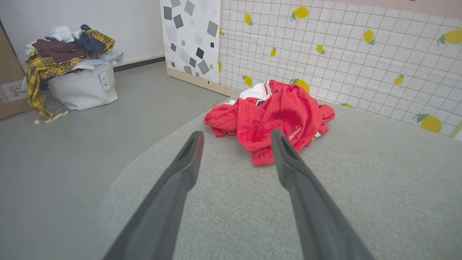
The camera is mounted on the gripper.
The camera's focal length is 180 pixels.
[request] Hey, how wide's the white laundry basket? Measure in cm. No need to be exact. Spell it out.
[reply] Twenty-four centimetres
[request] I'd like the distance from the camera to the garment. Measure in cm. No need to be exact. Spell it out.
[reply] Twenty-eight centimetres
